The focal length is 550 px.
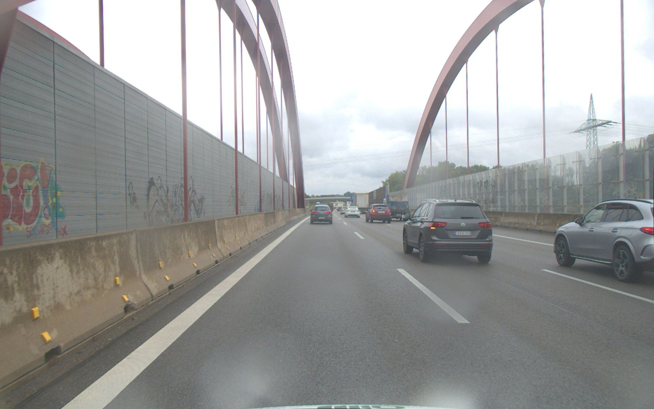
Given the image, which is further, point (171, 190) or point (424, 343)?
point (171, 190)

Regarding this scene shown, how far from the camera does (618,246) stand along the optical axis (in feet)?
38.2

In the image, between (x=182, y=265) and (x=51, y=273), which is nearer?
(x=51, y=273)

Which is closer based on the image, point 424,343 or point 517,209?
point 424,343

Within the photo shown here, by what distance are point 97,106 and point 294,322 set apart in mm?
9003

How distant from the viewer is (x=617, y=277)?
11775 mm

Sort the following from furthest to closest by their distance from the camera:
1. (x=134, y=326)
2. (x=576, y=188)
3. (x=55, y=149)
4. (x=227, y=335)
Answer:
(x=576, y=188)
(x=55, y=149)
(x=134, y=326)
(x=227, y=335)

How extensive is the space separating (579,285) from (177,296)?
7.46 metres

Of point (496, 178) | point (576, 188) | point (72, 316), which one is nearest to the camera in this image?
point (72, 316)

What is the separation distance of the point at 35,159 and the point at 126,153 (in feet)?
15.7

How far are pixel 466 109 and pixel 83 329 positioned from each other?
5489 centimetres

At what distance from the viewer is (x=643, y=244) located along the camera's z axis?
1068 cm

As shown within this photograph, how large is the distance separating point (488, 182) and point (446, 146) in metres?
22.1

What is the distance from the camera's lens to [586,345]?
599cm

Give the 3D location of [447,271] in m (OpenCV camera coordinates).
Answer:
(2.67, 1.55, 12.80)

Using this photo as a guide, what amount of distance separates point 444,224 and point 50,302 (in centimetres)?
934

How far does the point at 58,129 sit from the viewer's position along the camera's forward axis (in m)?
11.3

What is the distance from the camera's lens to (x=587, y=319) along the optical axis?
7422 mm

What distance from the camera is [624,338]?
6.34m

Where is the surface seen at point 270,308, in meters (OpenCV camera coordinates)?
(-0.89, 1.47, 7.94)

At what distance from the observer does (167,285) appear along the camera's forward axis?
879cm

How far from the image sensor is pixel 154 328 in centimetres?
658

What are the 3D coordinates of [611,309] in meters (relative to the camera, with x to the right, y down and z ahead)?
(4.13, 1.53, 8.11)
